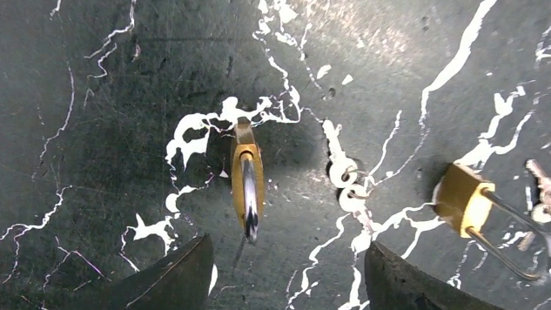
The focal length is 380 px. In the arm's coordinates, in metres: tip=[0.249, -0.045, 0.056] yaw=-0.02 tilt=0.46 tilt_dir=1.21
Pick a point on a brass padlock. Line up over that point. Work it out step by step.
Brass padlock: at (464, 204)
Spot straight below the gripper: (273, 196)
Offset right in the picture ≈ 0.089 m
Offset up in the picture ≈ 0.001 m
Picture right, in the arm's axes = (cos(yaw), sin(yaw)) = (cos(-0.02), sin(-0.02)) = (1.000, -0.020)
Picture up, in the arm's axes = (-sin(yaw), cos(yaw)) = (0.020, 1.000)
Move = offset right × picture right + offset up × picture up = 0.089 × (1.000, -0.020) + 0.001 × (0.020, 1.000) = (0.089, -0.001) m
Target = tip + move = (0.249, -0.045) + (0.089, -0.001) = (0.338, -0.046) m
Length of the move = √(0.089² + (-0.001)²) = 0.089 m
Lined up before moving (within 0.02 m)? 0.089 ≥ 0.02, so no
